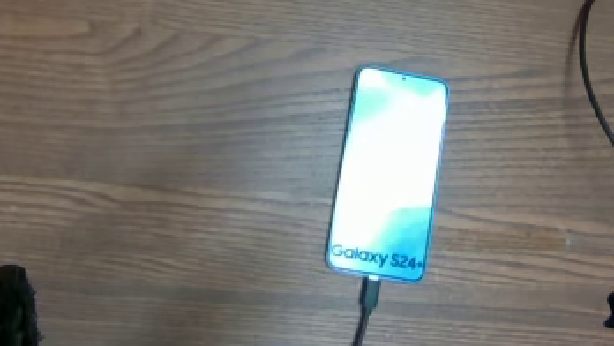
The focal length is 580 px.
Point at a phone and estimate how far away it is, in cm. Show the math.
Location: (378, 237)
Edge pixels: (373, 275), (405, 73)
Apparent size = sqrt((405 - 373)^2 + (275 - 73)^2) = 205 px
Real size ≈ 15.7 cm
Distance from the camera = focal length * real size / apparent size = 580 * 15.7 / 205 = 44.4 cm
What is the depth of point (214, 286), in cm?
42.1
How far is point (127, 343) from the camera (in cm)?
40.7
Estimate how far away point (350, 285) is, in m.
0.431
